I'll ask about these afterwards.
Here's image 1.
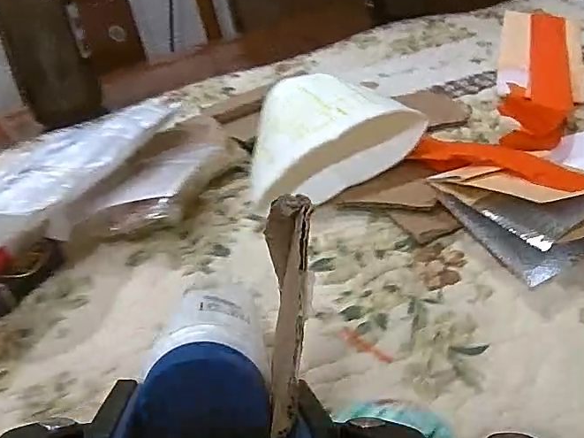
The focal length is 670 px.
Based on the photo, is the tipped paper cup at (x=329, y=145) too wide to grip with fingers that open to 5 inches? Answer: No
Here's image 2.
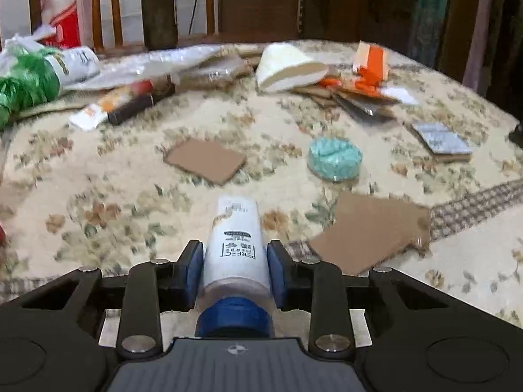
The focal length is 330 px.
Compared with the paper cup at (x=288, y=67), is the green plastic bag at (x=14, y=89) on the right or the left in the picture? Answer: left
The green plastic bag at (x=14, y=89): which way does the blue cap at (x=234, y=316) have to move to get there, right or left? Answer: left
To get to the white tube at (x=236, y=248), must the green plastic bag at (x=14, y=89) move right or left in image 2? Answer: right
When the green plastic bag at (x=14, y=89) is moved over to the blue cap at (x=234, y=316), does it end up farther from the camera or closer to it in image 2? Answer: closer
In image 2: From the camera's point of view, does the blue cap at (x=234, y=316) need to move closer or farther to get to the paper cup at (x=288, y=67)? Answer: farther
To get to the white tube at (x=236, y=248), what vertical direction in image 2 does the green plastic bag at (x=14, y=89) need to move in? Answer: down
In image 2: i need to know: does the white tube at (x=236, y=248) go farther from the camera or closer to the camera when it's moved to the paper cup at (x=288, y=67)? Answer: farther
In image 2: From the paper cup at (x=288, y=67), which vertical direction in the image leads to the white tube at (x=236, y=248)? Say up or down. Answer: down
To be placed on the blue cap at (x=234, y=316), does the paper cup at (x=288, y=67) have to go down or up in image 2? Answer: down
